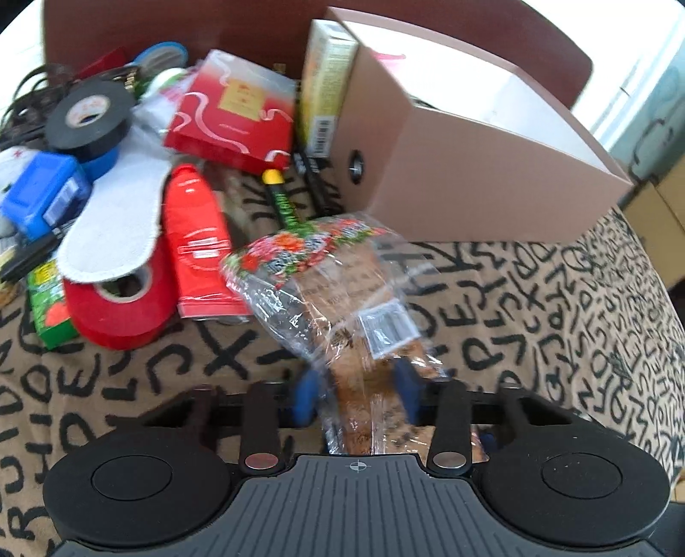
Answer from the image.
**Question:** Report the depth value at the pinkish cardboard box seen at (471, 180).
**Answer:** 195 millimetres

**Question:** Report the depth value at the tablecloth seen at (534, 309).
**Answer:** 252 millimetres

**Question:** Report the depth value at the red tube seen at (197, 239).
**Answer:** 160 millimetres

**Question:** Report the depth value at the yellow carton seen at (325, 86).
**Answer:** 214 millimetres

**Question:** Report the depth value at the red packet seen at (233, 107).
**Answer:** 218 millimetres

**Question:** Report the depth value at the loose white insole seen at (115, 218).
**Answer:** 143 millimetres

